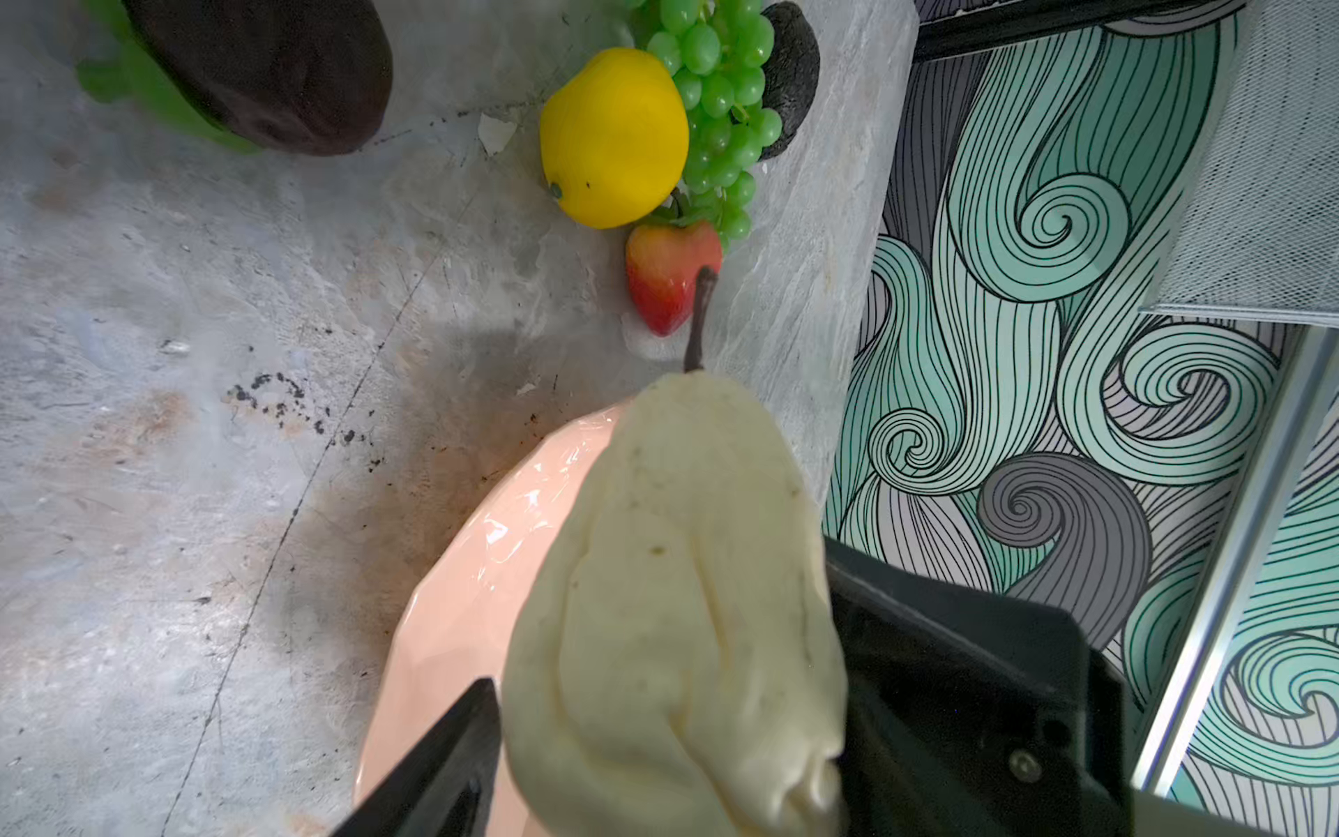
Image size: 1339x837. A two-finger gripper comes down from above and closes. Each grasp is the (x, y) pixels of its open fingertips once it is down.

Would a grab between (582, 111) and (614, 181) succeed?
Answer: No

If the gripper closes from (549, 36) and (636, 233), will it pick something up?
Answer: Yes

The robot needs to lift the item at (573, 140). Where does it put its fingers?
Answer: [[573, 24], [613, 248]]

